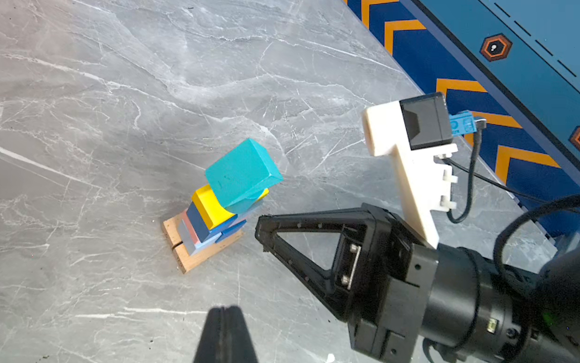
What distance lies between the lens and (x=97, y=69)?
13.94 inches

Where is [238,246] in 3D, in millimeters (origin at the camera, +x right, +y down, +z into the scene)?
(-61, 67, 356)

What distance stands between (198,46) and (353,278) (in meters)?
0.384

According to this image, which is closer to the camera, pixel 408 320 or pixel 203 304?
pixel 408 320

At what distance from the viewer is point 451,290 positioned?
0.216 m

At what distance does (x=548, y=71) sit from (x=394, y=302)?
60.6 cm

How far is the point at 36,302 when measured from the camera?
0.244 meters

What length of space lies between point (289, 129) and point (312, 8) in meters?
0.321

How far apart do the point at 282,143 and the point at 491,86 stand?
0.462m

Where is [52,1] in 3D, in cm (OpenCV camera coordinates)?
(-33.0, -23.3, 36.0)

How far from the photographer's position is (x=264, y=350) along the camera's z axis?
1.079 feet

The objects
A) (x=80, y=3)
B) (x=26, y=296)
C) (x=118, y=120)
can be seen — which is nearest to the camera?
(x=26, y=296)

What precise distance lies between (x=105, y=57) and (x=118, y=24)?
0.067 metres

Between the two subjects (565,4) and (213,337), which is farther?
(565,4)

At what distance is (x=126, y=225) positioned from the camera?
0.998 ft

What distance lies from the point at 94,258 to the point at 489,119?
0.728 metres

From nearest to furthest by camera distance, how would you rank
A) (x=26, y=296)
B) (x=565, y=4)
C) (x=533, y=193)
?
(x=26, y=296) → (x=565, y=4) → (x=533, y=193)

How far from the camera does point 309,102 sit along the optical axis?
0.514 metres

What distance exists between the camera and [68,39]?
13.81 inches

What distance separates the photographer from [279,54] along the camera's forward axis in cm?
53.1

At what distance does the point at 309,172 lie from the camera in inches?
17.79

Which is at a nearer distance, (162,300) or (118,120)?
(162,300)

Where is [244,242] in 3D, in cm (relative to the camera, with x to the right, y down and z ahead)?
(-5.4, 6.4, 36.2)
